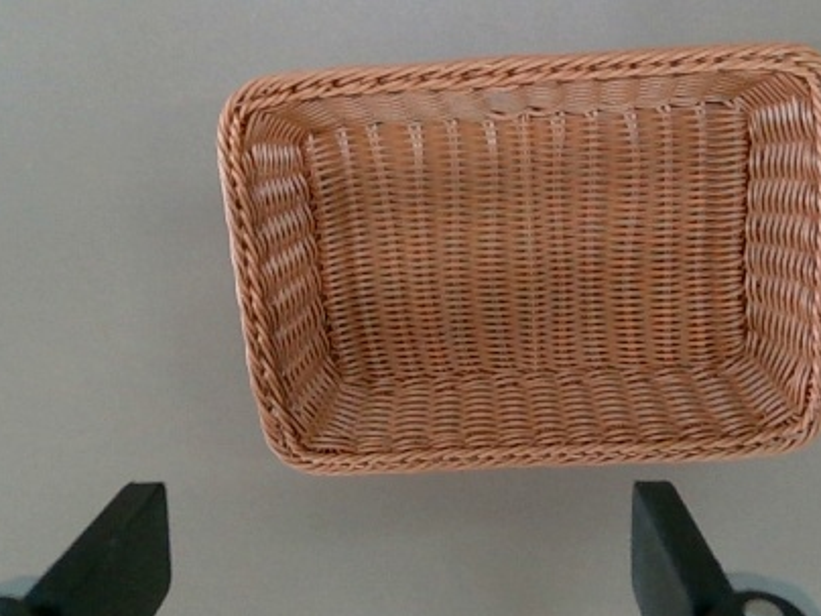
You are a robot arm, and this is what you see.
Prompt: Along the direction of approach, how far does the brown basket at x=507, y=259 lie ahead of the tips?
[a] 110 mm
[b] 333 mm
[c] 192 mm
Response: b

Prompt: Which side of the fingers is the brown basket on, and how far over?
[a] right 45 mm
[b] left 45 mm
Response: a

